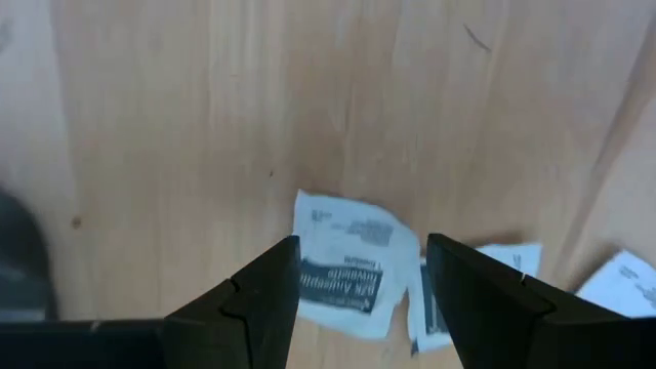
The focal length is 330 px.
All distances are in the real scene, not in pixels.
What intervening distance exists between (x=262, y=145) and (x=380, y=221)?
0.050 m

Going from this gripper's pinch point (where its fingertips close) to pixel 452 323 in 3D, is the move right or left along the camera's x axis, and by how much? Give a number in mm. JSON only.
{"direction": "right", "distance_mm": 23}

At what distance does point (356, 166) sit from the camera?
0.377 ft

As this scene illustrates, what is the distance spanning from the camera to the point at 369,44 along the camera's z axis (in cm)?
10.2

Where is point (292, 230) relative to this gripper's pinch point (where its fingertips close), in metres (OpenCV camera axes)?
(-0.024, -0.003, 0.013)

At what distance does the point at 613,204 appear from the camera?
123 mm

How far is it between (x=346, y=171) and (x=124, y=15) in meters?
0.083

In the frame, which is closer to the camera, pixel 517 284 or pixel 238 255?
pixel 517 284

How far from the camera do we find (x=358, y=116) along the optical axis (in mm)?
109

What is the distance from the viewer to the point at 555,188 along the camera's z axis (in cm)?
12.0

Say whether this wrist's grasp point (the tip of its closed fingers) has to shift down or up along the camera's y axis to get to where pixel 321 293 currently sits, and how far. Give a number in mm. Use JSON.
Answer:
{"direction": "down", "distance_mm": 23}

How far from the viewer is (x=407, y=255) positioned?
127mm

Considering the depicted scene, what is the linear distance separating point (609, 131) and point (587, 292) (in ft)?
0.219

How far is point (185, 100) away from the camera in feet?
0.349

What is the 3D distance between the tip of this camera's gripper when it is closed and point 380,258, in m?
0.021

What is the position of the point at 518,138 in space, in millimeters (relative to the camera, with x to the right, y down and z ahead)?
(64, -17, 113)

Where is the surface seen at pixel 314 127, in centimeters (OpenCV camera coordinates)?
(-0.5, -2.0, 11.0)

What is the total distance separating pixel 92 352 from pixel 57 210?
0.110 metres

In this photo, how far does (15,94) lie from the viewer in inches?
4.11

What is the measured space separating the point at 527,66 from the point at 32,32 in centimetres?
15.2

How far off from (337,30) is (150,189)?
83mm

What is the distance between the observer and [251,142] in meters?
0.111

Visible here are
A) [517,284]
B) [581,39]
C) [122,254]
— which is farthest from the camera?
[122,254]

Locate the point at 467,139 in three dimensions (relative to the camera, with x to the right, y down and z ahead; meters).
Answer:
(0.047, -0.016, 0.113)

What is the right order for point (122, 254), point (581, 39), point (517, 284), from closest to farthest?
point (517, 284)
point (581, 39)
point (122, 254)

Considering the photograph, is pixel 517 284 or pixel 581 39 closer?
pixel 517 284
